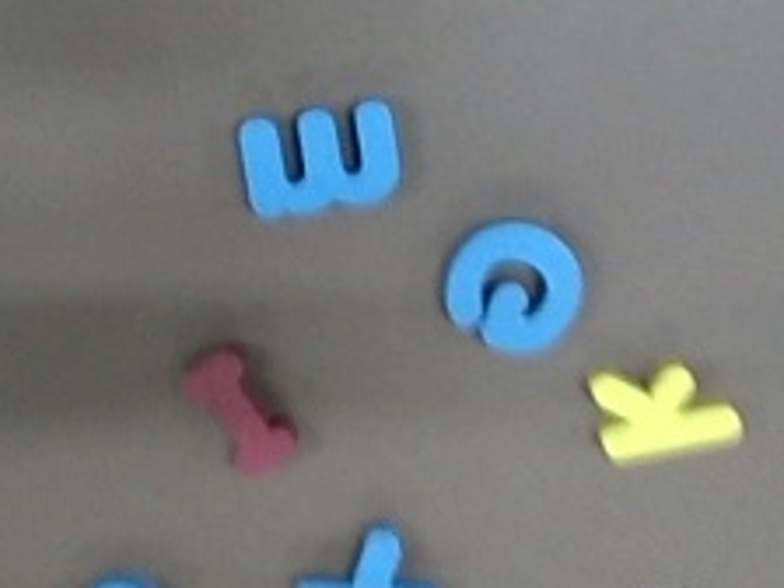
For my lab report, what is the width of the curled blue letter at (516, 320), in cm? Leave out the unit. 3.3
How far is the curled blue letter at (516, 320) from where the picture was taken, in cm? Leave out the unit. 32.3
